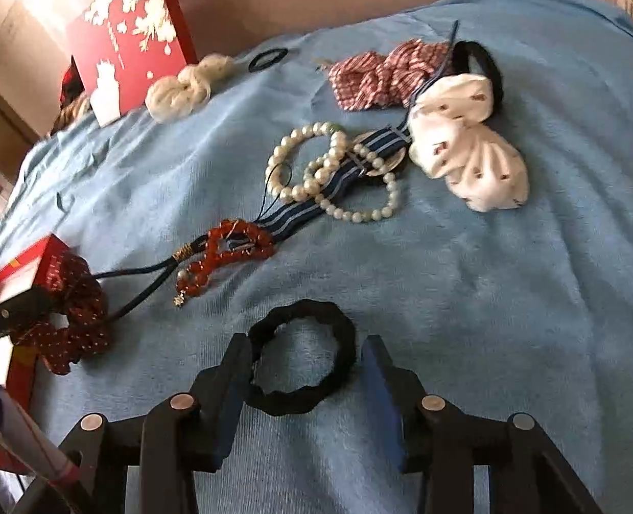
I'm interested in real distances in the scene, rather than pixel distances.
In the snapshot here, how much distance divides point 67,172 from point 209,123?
357 mm

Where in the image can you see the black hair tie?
[485, 66]

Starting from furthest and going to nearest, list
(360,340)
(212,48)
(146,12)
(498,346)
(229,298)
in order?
1. (212,48)
2. (146,12)
3. (229,298)
4. (360,340)
5. (498,346)

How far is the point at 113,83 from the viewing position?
15.25 inches

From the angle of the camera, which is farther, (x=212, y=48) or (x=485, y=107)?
(x=212, y=48)

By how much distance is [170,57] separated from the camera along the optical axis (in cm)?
35.9

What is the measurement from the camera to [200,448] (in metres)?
0.060

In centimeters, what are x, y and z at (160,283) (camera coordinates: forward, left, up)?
(19.2, 10.5, -1.8)

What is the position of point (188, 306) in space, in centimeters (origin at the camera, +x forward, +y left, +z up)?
(17.9, 7.8, -3.0)

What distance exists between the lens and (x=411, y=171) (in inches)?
6.96

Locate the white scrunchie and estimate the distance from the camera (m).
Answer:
(469, 153), 0.124 m

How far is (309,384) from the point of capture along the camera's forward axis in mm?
131

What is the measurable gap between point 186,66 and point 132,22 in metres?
0.133

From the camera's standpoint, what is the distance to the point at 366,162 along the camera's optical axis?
18.0cm

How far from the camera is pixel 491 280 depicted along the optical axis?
0.417 feet

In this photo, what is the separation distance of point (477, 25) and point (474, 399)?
0.362 metres

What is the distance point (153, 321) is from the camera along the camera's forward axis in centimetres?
18.1

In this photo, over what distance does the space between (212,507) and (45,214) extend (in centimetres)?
49.0

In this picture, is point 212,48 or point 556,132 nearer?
point 556,132
